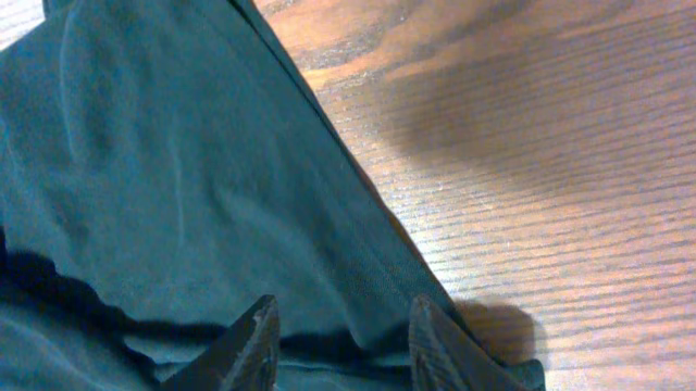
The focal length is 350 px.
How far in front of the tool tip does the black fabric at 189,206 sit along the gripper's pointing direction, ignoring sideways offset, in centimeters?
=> 10.9
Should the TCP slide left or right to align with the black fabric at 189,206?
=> left
